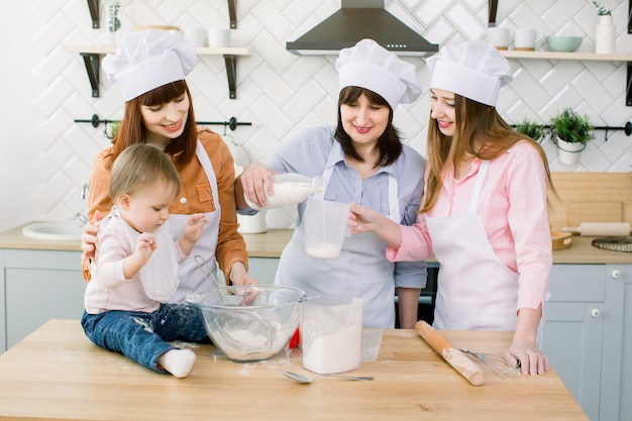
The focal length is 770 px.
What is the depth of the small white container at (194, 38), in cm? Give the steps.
Opposite edges: (183, 33), (206, 33)
Actual size ≈ 10.9 cm
Apparent size = 206 − 183 = 23 px
Depth = focal length × actual size / apparent size = 770 × 10.9 / 23 = 364.9 cm
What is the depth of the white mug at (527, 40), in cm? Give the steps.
Opposite edges: (513, 39), (536, 39)
Actual size ≈ 10.4 cm
Apparent size = 536 − 513 = 23 px
Depth = focal length × actual size / apparent size = 770 × 10.4 / 23 = 348.2 cm
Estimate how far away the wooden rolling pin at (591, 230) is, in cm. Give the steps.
Opposite edges: (561, 229), (630, 229)
Actual size ≈ 31.3 cm
Apparent size = 630 − 561 = 69 px
Depth = focal length × actual size / apparent size = 770 × 31.3 / 69 = 349.3 cm
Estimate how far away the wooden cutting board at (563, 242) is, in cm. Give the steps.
Opposite edges: (551, 240), (572, 240)
Actual size ≈ 8.7 cm
Apparent size = 572 − 551 = 21 px
Depth = focal length × actual size / apparent size = 770 × 8.7 / 21 = 319.0 cm
